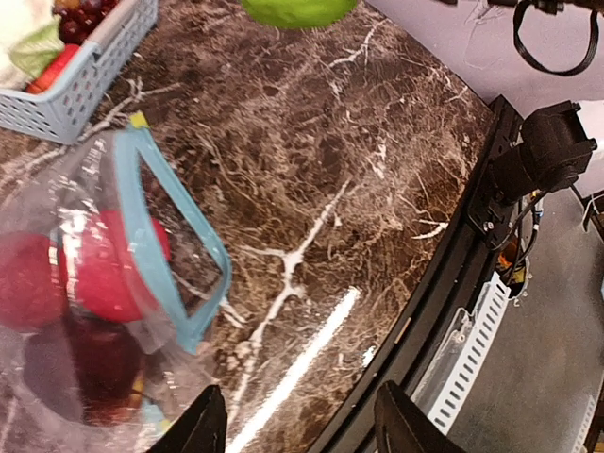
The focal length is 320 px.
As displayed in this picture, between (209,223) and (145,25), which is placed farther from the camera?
(145,25)

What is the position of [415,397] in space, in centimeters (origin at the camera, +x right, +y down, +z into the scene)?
(11.3, 15.8, 25.9)

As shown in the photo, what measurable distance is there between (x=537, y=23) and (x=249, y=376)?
0.615 meters

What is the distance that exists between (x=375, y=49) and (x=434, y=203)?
0.232m

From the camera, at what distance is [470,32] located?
1.397ft

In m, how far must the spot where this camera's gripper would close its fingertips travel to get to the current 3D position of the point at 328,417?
0.183

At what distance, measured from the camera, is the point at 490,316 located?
1.031 ft

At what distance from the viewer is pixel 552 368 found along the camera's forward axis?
0.327m

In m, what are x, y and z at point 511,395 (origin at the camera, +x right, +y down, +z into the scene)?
(0.262, 0.203, 0.294)

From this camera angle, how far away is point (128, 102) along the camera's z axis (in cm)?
27.1

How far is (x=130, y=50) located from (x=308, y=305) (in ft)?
1.020

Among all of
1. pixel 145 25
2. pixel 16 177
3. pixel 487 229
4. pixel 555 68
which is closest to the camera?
pixel 16 177

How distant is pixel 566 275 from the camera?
38.6cm

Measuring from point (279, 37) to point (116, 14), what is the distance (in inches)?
8.10

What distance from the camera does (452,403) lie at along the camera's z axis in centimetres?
27.1

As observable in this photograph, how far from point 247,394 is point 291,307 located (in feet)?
0.263

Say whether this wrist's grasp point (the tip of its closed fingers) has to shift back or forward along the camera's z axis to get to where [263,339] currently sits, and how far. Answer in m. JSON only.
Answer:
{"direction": "forward", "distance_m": 0.154}

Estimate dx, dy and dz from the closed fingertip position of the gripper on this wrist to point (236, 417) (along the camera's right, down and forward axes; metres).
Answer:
(-0.047, 0.094, 0.128)

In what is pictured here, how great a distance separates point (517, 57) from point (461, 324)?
45.4 centimetres

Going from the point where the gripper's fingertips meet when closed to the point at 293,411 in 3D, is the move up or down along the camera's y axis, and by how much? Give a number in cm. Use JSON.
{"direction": "down", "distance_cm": 9.5}

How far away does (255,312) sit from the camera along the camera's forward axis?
0.822 feet

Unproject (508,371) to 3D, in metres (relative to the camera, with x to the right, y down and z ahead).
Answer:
(0.256, 0.171, 0.302)

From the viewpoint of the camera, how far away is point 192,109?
0.288 meters

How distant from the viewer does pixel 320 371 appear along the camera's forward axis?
0.250 meters

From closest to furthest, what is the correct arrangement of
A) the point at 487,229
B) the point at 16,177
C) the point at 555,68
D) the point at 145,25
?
the point at 16,177 → the point at 145,25 → the point at 487,229 → the point at 555,68

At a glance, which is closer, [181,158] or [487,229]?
[181,158]

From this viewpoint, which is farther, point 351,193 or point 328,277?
point 351,193
